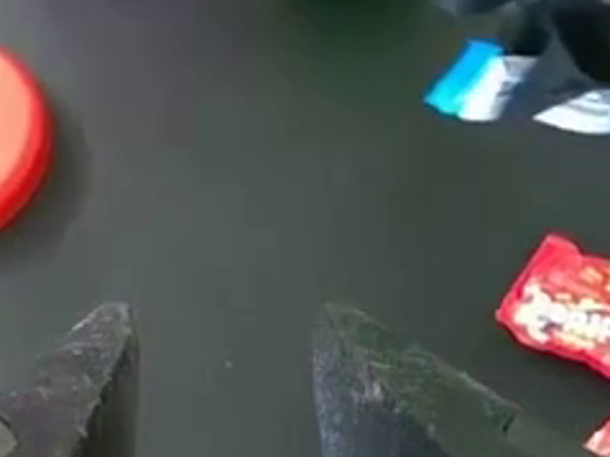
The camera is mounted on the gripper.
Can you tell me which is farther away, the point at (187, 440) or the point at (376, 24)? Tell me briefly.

The point at (376, 24) is the farther one.

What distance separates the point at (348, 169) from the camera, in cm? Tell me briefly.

It's roughly 50.6 centimeters from the lens.

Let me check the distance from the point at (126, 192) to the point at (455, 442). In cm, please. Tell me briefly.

The distance is about 44.8 centimeters.

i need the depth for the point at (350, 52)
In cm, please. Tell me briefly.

Looks like 53.9 centimeters.

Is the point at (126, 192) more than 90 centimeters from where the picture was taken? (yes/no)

no

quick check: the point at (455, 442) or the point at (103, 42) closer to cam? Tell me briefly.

The point at (455, 442) is closest.

